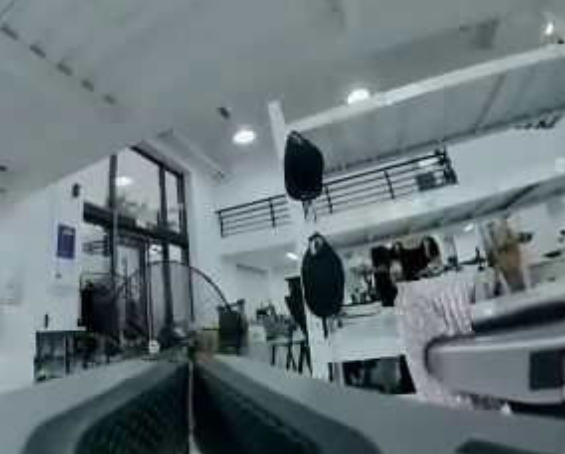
Between the spot at pixel (28, 26) and the spot at pixel (84, 198), the one closer to the camera is the spot at pixel (28, 26).
Between the spot at pixel (369, 24) and the spot at pixel (64, 172), the one lying at greater depth is the spot at pixel (64, 172).
For the spot at pixel (152, 391) versus the spot at pixel (182, 36), the deeper object is the spot at pixel (182, 36).
From the viewpoint of this photo, the spot at pixel (6, 341) is 191cm away.
The spot at pixel (152, 391) lies at a distance from the spot at pixel (6, 341) of about 321cm.
The spot at pixel (182, 36) and the spot at pixel (28, 26) are 100cm apart.
